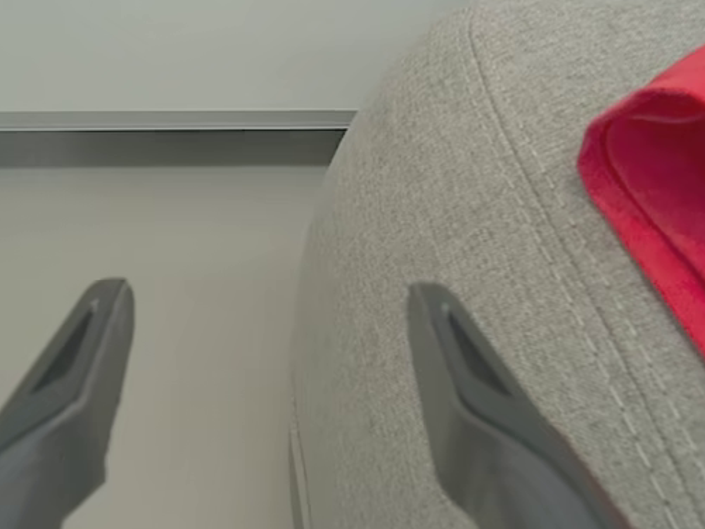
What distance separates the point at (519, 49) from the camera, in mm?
Approximately 219 millimetres
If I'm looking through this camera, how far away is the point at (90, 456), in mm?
Approximately 83 millimetres
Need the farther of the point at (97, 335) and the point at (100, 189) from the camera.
The point at (100, 189)
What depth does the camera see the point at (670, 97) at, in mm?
Approximately 151 millimetres
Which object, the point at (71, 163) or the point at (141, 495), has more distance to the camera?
The point at (71, 163)
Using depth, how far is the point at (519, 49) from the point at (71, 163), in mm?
Approximately 498 millimetres
